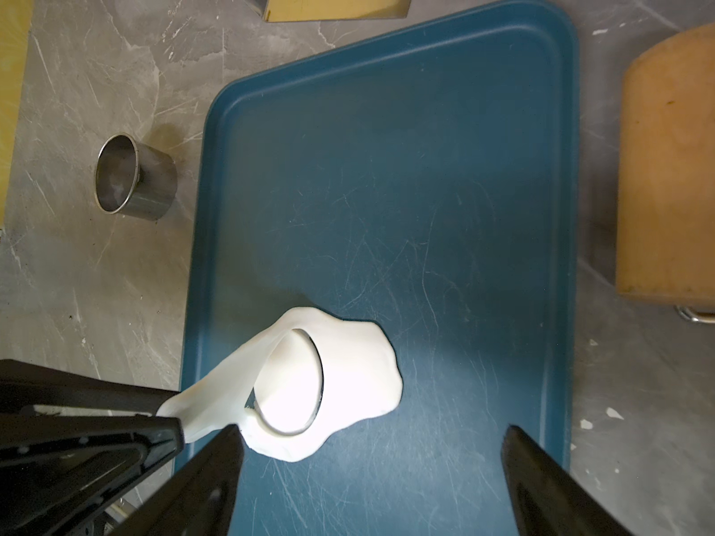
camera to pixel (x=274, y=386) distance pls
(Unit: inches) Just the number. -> 8.6
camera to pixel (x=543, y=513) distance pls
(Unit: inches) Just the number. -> 2.8
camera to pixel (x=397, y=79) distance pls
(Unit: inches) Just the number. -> 7.8
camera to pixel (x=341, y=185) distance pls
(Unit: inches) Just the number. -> 8.2
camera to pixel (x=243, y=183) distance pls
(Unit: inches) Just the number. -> 10.0
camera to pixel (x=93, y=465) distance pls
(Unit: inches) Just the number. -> 4.9
